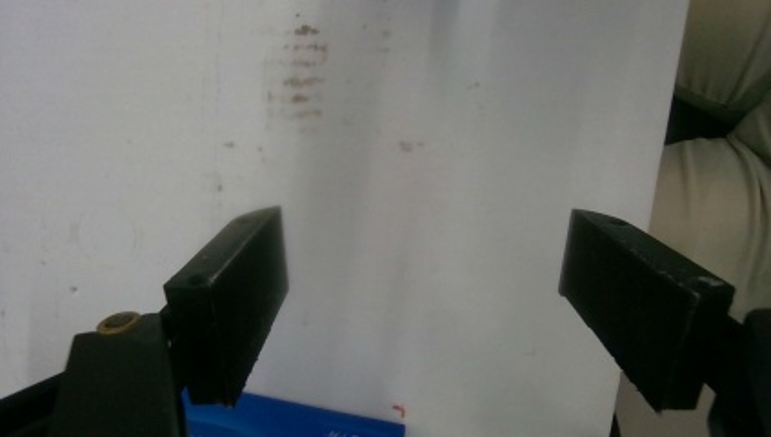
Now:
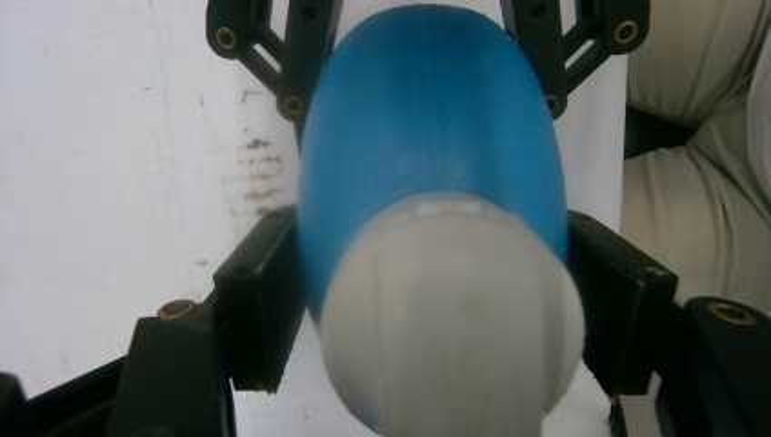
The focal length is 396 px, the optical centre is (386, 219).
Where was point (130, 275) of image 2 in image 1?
[156, 149]
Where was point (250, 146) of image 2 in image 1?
[298, 32]
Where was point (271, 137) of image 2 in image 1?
[321, 25]
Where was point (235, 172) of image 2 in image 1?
[279, 56]
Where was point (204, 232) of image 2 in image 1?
[237, 113]
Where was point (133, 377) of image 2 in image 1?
on the gripper
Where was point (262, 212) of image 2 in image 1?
[298, 101]
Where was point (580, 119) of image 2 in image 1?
[633, 43]
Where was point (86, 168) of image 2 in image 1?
[134, 35]
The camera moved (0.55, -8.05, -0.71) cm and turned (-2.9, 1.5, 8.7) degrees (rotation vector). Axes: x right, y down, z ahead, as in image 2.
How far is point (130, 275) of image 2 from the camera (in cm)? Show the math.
Match in image 1: (156, 149)
Lens distortion: small
Corrected for the turn = (156, 149) rotated by (2.9, -1.5, -8.7) degrees = (130, 164)
Shift in y = 164 - 275 = -111 px
Pixels from centre = 164 - 219 = -55 px
Depth = (focal length * move down - pixels from centre * move ahead) / shift = (396 * (-8.05) - (-55) * (-0.71)) / (-111) = (-3187.8 - 39.05) / (-111) = -3226.85 / (-111) = 29.1 cm
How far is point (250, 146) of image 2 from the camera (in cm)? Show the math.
Match in image 1: (298, 32)
Lens distortion: small
Corrected for the turn = (298, 32) rotated by (2.9, -1.5, -8.7) degrees = (255, 22)
Shift in y = 22 - 146 = -124 px
Pixels from centre = 22 - 219 = -197 px
Depth = (focal length * move down - pixels from centre * move ahead) / shift = (396 * (-8.05) - (-197) * (-0.71)) / (-124) = (-3187.8 - 139.87) / (-124) = -3327.67 / (-124) = 26.8 cm
